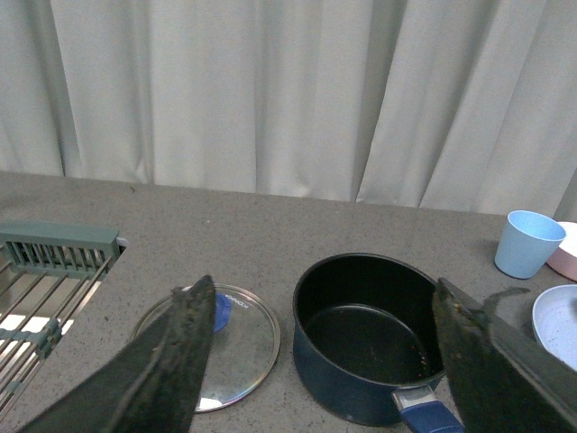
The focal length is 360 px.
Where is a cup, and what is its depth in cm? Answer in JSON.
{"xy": [532, 236], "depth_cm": 49.8}
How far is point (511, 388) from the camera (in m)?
0.069
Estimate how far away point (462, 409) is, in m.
0.085
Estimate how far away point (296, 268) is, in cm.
53.4
